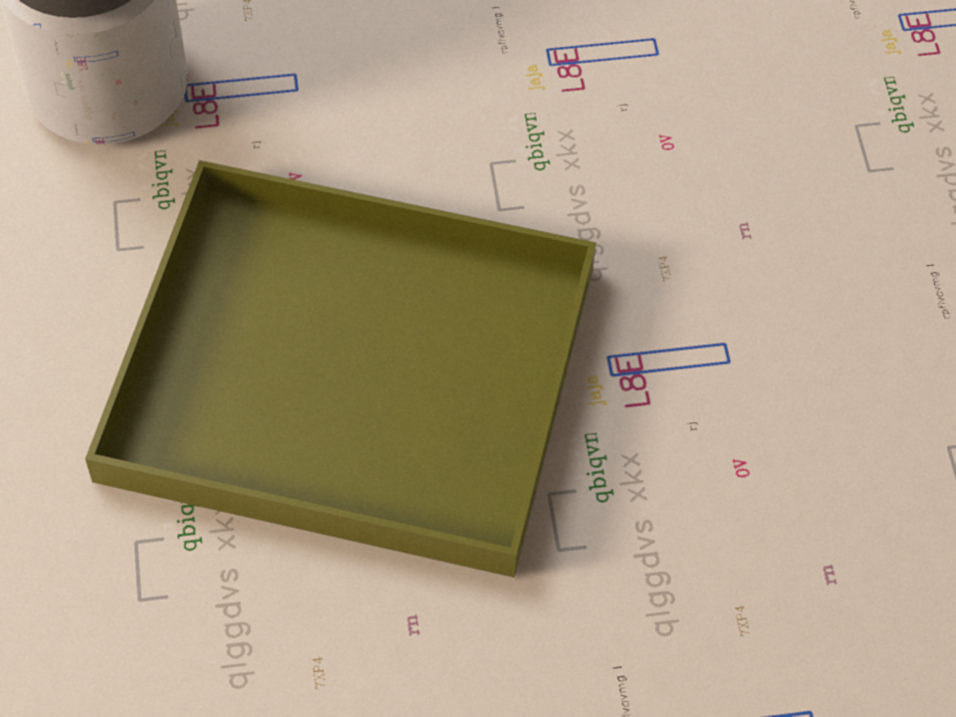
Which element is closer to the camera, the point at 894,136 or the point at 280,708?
the point at 280,708

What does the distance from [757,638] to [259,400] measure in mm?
228

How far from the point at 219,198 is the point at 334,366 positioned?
0.334 ft

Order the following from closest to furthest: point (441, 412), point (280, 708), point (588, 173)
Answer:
1. point (280, 708)
2. point (441, 412)
3. point (588, 173)

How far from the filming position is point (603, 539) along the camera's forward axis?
2.821ft

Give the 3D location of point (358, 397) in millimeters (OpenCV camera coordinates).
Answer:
(-50, 16, 888)

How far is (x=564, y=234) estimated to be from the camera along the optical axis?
3.072 feet

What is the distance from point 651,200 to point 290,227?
6.36 inches

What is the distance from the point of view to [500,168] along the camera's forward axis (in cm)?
95.4

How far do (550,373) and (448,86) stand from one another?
0.531 ft

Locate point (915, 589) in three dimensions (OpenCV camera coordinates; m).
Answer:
(0.176, 0.093, 0.851)

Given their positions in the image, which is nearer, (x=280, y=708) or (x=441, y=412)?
(x=280, y=708)

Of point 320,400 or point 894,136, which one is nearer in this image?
point 320,400

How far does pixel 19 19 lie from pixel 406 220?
0.606 feet

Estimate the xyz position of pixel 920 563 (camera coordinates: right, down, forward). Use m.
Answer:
(0.179, 0.083, 0.857)

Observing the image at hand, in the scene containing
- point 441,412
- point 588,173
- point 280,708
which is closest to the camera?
point 280,708

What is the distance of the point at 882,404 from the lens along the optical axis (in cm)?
89.4

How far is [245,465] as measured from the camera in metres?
0.87

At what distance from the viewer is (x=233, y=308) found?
0.91 metres

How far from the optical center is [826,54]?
3.252ft

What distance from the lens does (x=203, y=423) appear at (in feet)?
2.89

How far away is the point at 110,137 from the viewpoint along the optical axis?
3.106 ft

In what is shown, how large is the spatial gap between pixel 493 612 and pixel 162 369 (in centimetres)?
17.7
